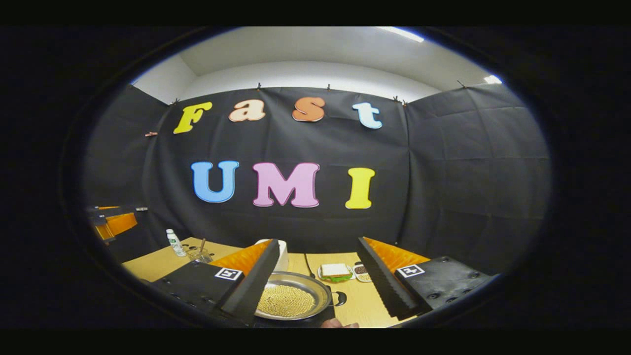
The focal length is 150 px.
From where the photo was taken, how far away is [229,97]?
70.3cm

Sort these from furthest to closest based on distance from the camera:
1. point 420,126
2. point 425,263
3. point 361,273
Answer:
1. point 420,126
2. point 361,273
3. point 425,263

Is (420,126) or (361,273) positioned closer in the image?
(361,273)

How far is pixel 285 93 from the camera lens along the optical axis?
0.747 m

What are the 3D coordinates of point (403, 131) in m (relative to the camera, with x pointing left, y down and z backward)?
(-0.617, -0.461, -0.823)

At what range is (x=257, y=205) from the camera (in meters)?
0.799

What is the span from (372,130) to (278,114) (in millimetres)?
585

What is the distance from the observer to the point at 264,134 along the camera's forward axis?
0.773 m

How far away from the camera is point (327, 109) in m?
0.780

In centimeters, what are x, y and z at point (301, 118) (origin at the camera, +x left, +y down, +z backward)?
(8.4, -46.7, -77.4)

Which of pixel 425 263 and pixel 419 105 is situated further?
pixel 419 105

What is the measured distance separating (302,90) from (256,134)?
45.3cm

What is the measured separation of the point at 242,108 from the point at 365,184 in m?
0.959

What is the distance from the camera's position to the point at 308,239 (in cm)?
82.9

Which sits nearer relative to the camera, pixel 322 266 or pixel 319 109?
pixel 322 266

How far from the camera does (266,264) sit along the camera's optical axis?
100 mm

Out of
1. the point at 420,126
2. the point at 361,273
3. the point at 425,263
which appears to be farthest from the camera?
the point at 420,126

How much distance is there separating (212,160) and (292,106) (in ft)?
2.053

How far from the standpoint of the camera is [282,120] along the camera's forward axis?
766mm

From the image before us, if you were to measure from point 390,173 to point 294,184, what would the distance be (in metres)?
0.580

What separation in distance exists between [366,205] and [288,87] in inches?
40.39

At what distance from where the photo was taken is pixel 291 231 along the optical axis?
0.818m

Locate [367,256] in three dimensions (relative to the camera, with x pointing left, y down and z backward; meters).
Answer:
(-0.044, 0.065, -0.109)
